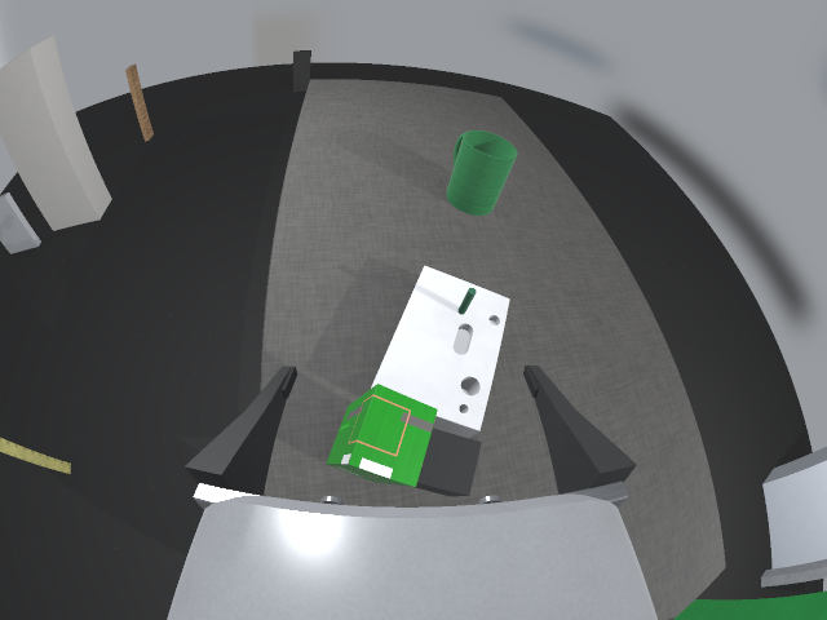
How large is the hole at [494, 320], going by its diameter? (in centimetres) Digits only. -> 1.3
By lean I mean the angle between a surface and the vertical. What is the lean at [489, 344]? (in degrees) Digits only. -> 90
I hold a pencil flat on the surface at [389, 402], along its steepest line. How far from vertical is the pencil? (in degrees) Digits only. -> 75
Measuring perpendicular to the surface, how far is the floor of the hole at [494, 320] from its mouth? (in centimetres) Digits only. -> 1.0
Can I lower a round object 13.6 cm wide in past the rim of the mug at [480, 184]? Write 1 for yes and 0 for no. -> 0
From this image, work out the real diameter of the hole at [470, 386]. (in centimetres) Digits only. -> 1.9
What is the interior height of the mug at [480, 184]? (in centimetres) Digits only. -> 10.4
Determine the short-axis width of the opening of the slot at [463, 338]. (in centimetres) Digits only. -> 1.6
